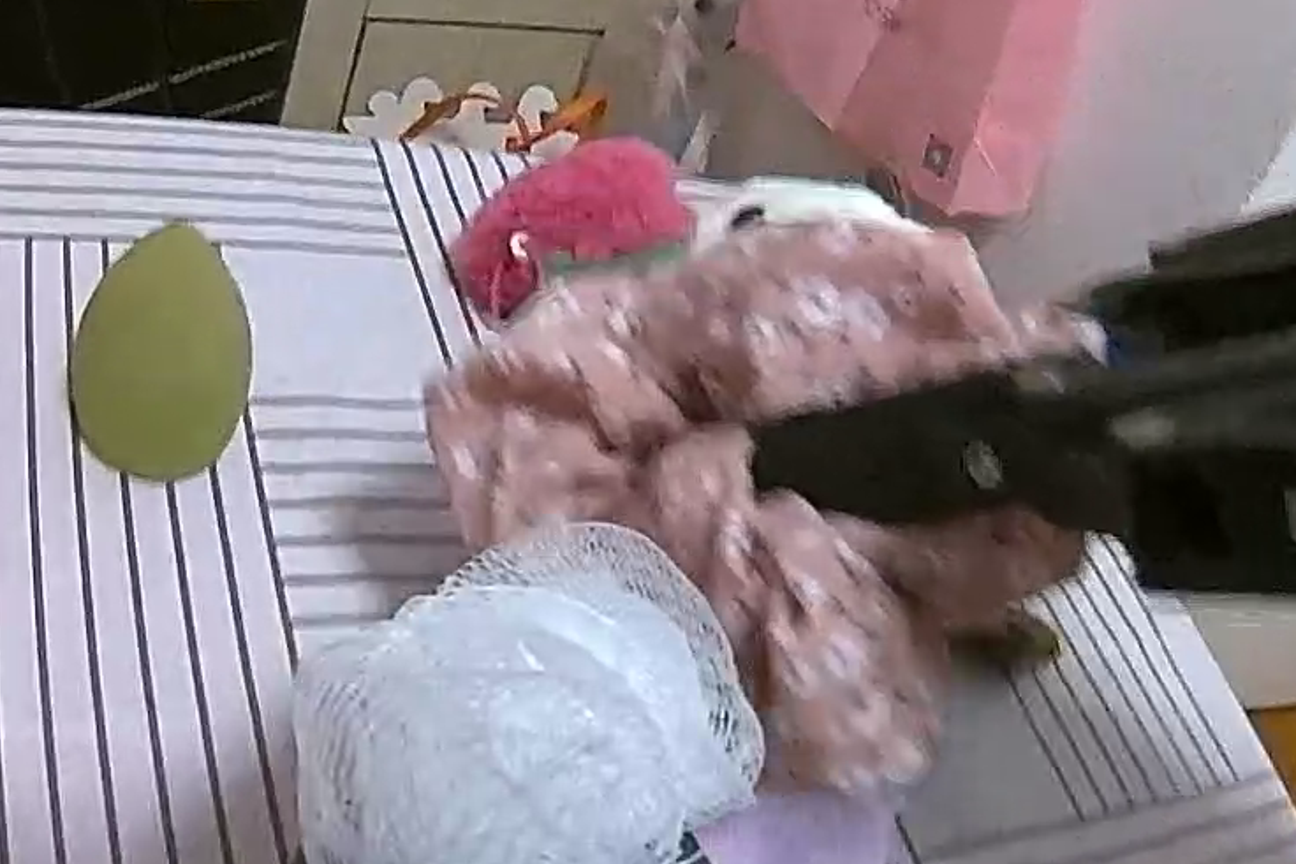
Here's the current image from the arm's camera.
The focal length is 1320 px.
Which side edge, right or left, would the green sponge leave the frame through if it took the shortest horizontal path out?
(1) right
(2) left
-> 2
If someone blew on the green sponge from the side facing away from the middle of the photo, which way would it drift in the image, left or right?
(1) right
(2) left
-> 1
